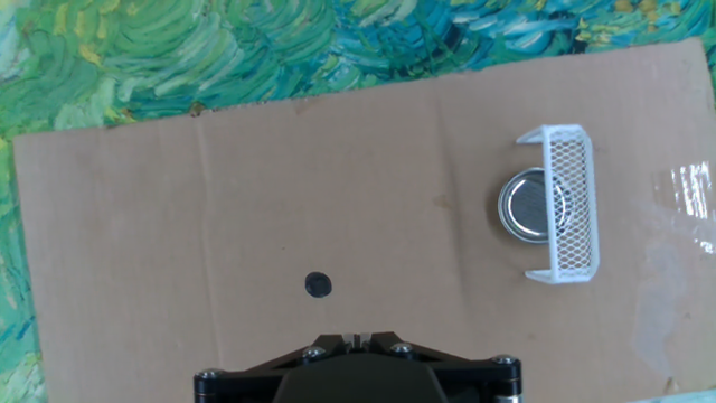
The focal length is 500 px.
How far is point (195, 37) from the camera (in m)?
0.410
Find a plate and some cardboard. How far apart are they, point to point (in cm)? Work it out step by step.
Plate: at (531, 207), depth ≈ 39.6 cm
Cardboard: at (280, 191), depth ≈ 40.0 cm
Gap in the image plane ≈ 19.8 cm
Depth gap = 40.0 − 39.6 = 0.4 cm
Straight-line distance = √(gap in the image plane² + depth gap²) = √(19.8² + 0.4²) = 19.8 cm
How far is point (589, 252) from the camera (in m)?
0.387
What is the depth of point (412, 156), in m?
0.403
